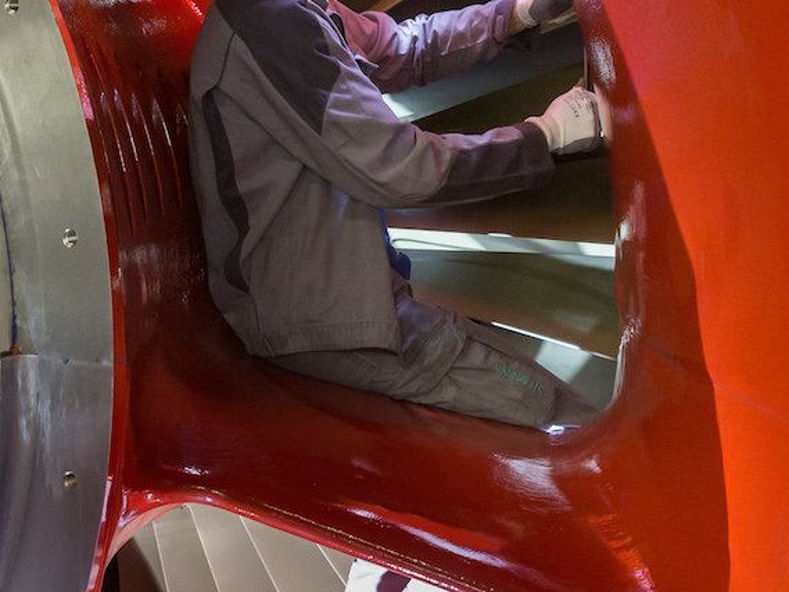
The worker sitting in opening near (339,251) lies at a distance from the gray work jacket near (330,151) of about 0.15 m.
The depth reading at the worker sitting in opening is 3.06 m.
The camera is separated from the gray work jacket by 3.03 m.
